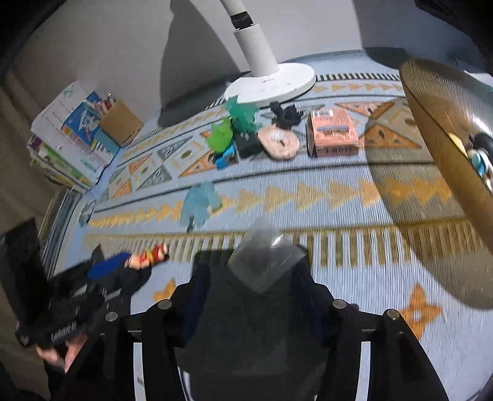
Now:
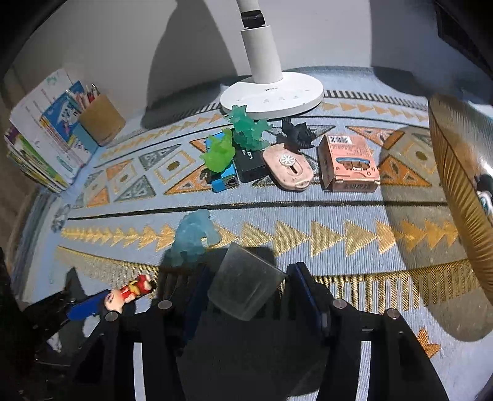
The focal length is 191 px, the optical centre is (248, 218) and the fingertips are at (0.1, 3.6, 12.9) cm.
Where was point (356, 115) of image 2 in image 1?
[346, 93]
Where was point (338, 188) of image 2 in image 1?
[321, 153]
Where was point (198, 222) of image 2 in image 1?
[203, 194]
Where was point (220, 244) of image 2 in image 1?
[222, 209]
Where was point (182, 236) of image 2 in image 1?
[189, 207]
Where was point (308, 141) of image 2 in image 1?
[294, 119]
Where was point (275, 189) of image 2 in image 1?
[268, 161]
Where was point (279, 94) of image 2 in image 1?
[274, 83]
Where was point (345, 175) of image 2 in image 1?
[324, 140]
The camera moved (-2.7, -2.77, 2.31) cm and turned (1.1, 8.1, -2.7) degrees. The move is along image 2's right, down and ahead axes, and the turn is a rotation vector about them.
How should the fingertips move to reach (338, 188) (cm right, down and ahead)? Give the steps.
In image 1: (321, 153)
Lens distortion: small
Without the rotation = (321, 153) rotated by (-1.1, -8.1, 2.7) degrees = (294, 162)
Parallax in x = 294 - 338 = -44 px
Pixels from centre = 294 - 248 = 46 px
Depth = (focal length * move right - pixels from centre * move ahead) / parallax = (191 * (-2.7) - 46 * 2.31) / (-44) = (-515.7 - 106.26) / (-44) = -621.96 / (-44) = 14.1 cm
Right of the camera ~ 7.4 cm
Down from the camera ~ -2.5 cm
Offset = (right, down, depth) - fingertips = (7.4, -2.5, 14.1) - (0.1, 3.6, 12.9) = (7.3, -6.1, 1.2) cm
Between the fingers? no
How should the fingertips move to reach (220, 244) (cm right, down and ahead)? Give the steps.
In image 1: (222, 209)
Lens distortion: small
Without the rotation = (222, 209) rotated by (-1.1, -8.1, 2.7) degrees = (194, 211)
Parallax in y = 211 - 244 = -33 px
Pixels from centre = 211 - 218 = -7 px
Depth = (focal length * move down - pixels from centre * move ahead) / parallax = (191 * (-2.77) - (-7) * 2.31) / (-33) = (-529.07 - (-16.17)) / (-33) = -512.9 / (-33) = 15.5 cm
Right of the camera = (x - centre x) * depth / focal length = (220 - 248) * 15.5 / 191 = -2.3 cm
Down from the camera = (y - centre y) * depth / focal length = (244 - 218) * 15.5 / 191 = 2.1 cm
Offset = (right, down, depth) - fingertips = (-2.3, 2.1, 15.5) - (0.1, 3.6, 12.9) = (-2.4, -1.5, 2.6) cm
Between the fingers? no
